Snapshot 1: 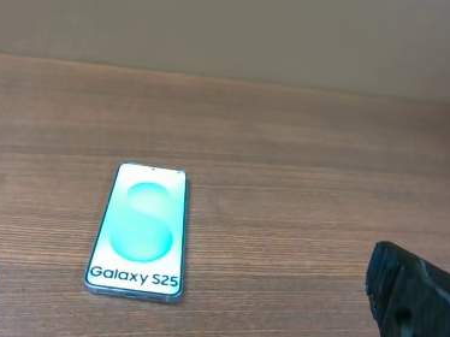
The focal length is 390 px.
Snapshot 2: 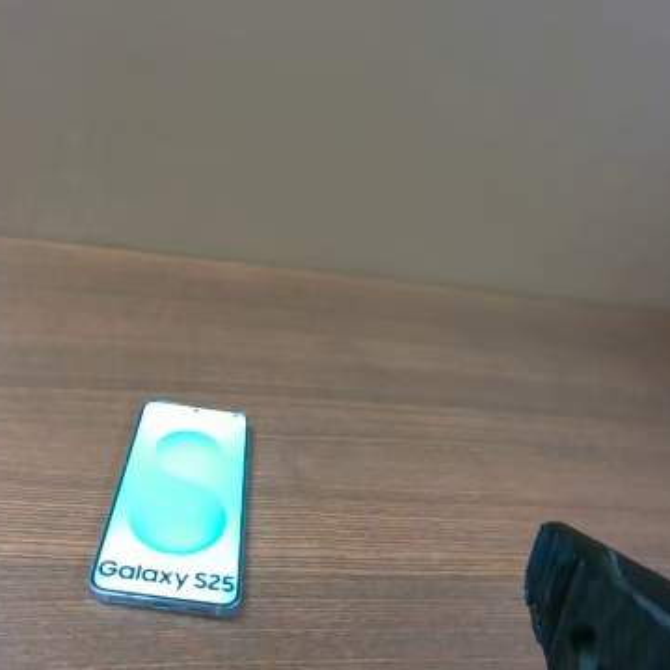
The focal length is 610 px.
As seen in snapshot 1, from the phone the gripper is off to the right.
